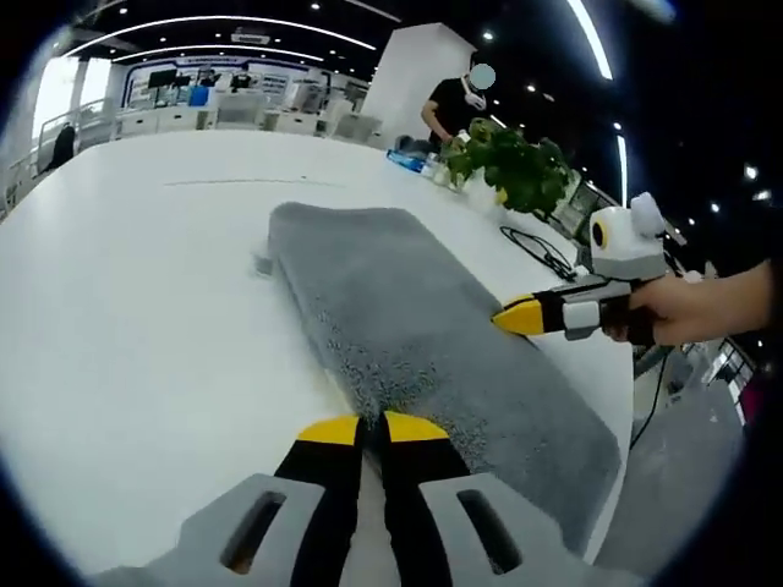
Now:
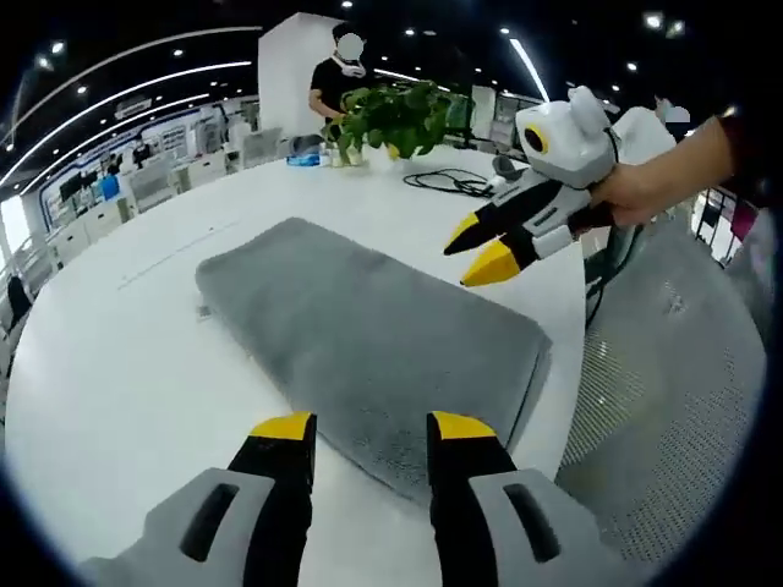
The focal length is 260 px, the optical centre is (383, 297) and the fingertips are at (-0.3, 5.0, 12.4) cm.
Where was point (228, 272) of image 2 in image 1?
[311, 228]
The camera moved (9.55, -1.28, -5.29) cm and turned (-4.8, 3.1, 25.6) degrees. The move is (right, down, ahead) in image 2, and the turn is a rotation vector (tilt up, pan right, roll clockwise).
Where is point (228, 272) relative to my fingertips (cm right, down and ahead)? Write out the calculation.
Same point in image 1: (311, 228)
Lens distortion: too large to triangulate
Depth by eye ≈ 28.2 cm
Right of the camera ≈ -19.4 cm
Down from the camera ≈ -3.2 cm
From the fingertips = (right, down, depth) - fingertips = (-19.4, -3.2, 28.2) - (-0.3, 5.0, 12.4) = (-19.1, -8.2, 15.8) cm
Between the fingers? no
